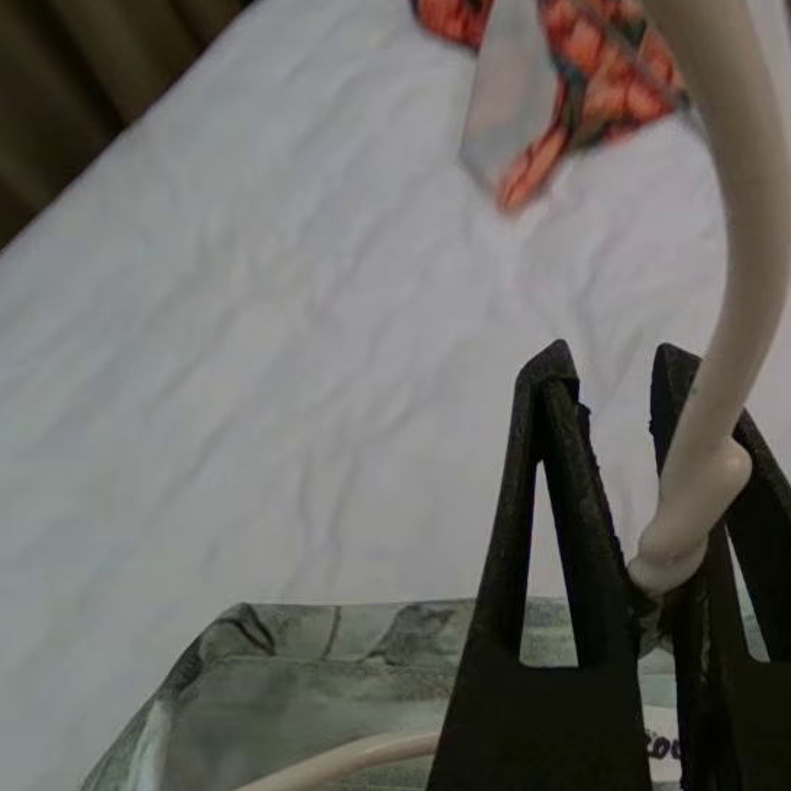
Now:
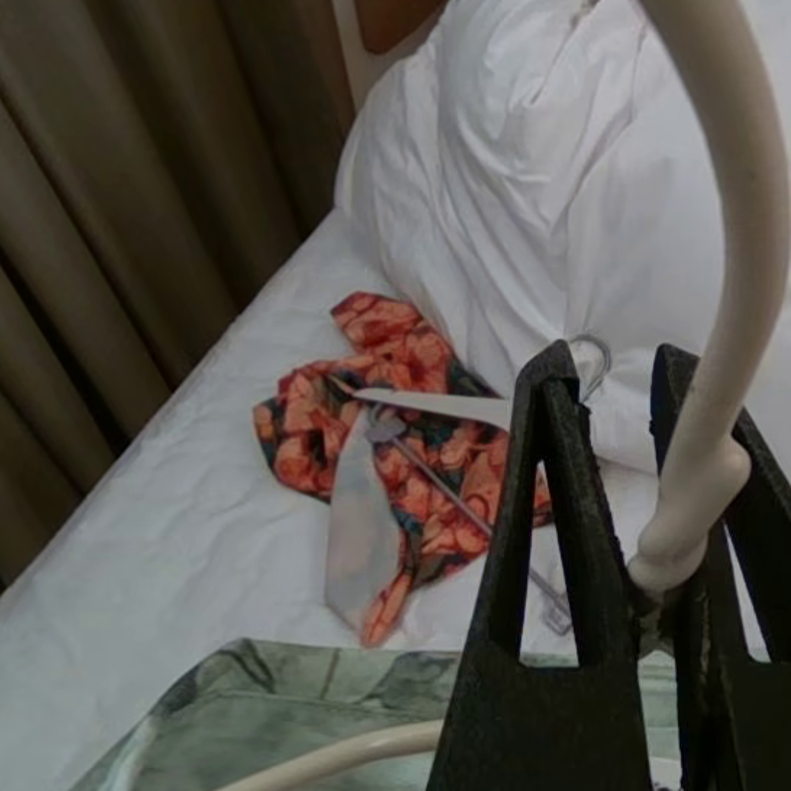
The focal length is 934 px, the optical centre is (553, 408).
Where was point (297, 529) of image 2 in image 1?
[437, 82]
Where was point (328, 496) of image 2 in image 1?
[477, 43]
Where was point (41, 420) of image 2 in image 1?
[196, 12]
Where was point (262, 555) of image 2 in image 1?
[394, 107]
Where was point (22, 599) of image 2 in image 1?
[135, 136]
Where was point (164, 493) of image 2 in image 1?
[293, 36]
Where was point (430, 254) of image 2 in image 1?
out of view
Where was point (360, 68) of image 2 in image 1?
out of view
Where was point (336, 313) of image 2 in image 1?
out of view
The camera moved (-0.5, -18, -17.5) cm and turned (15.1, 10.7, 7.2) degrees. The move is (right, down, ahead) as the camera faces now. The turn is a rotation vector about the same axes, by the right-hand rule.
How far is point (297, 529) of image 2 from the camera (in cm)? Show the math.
In image 1: (437, 82)
Lens distortion: small
With the camera's turn undone = (437, 82) rotated by (-15.1, -10.7, -7.2) degrees = (239, 360)
Disparity in y = 360 − 529 = -169 px
Pixels from centre = 360 − 408 = -48 px
Depth = (focal length × move down − pixels from centre × move ahead) / disparity = (934 × (-18) − (-48) × (-17.5)) / (-169) = (-16812 − 840) / (-169) = -17652 / (-169) = 104.4 cm
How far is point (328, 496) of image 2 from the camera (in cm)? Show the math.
In image 1: (477, 43)
Lens distortion: small
With the camera's turn undone = (477, 43) rotated by (-15.1, -10.7, -7.2) degrees = (277, 321)
Disparity in y = 321 − 496 = -175 px
Pixels from centre = 321 − 408 = -87 px
Depth = (focal length × move down − pixels from centre × move ahead) / disparity = (934 × (-18) − (-87) × (-17.5)) / (-175) = (-16812 − 1522.5) / (-175) = -18334.5 / (-175) = 104.8 cm
